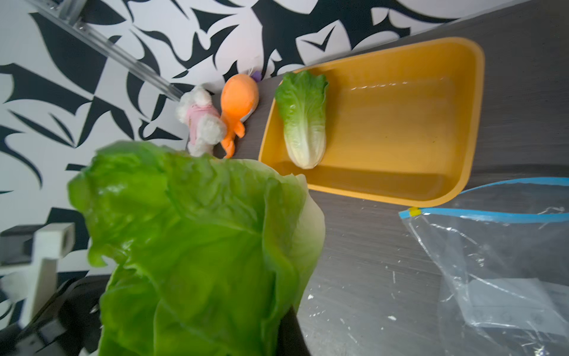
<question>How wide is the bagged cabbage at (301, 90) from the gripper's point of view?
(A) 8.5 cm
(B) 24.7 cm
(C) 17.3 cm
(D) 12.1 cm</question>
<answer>(A)</answer>
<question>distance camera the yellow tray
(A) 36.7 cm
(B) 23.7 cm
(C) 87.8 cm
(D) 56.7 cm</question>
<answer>(A)</answer>
